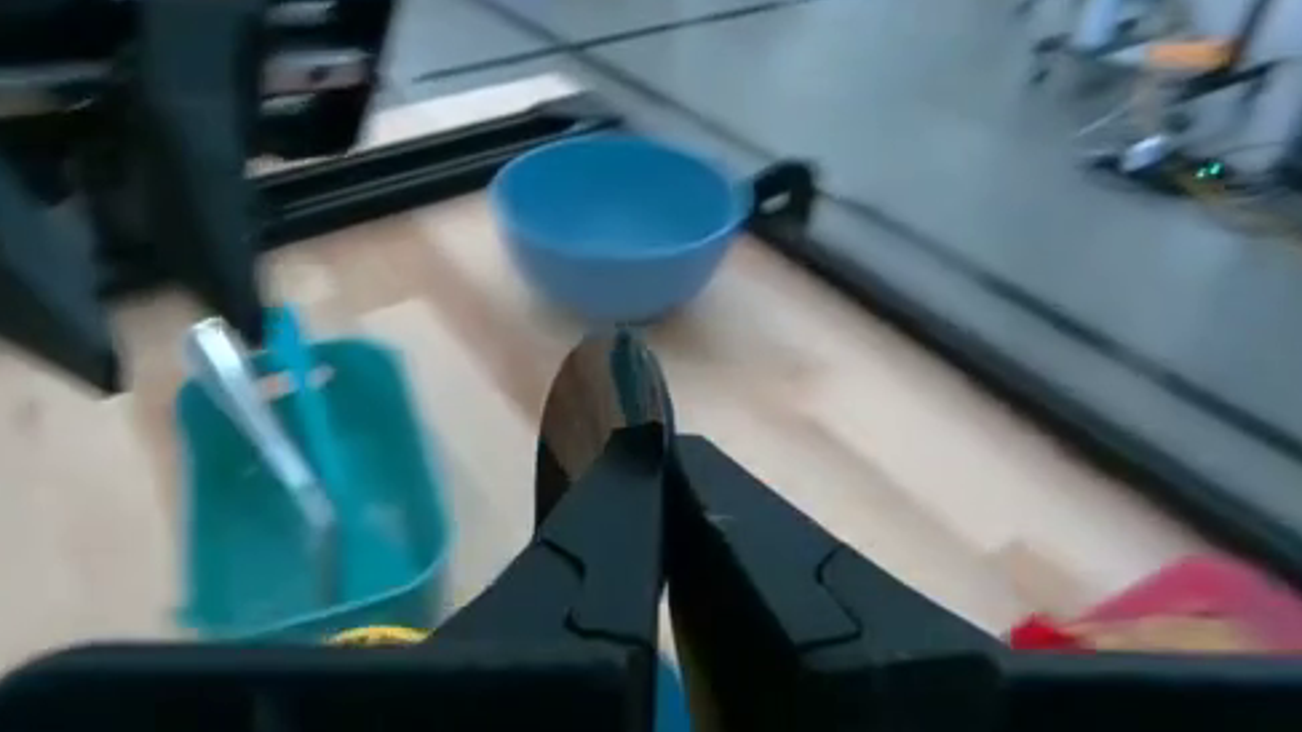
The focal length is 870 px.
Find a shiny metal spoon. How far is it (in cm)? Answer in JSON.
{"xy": [228, 394], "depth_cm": 40.3}
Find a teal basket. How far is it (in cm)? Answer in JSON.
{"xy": [348, 412], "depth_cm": 44.2}
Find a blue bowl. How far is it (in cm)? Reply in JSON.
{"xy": [621, 215], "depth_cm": 58.0}
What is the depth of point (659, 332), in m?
0.53
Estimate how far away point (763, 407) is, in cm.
47.2
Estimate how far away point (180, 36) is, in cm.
18.1
